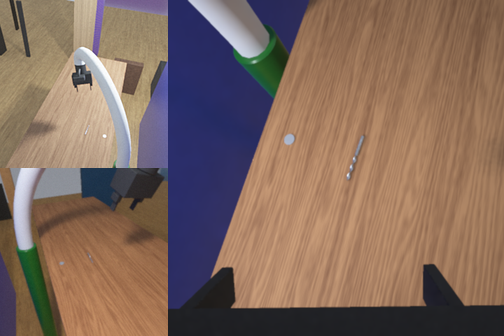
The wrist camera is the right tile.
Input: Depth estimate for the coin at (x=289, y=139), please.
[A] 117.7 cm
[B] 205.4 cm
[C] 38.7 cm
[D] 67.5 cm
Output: C
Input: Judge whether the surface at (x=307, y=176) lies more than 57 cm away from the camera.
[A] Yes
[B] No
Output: B
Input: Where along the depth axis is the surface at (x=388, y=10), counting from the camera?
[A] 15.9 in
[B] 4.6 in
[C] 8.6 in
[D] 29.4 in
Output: A
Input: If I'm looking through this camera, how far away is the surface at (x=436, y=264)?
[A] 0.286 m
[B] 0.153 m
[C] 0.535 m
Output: A
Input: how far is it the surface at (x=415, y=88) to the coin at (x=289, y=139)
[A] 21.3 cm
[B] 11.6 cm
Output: A
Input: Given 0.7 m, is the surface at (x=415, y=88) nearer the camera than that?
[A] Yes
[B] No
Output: A
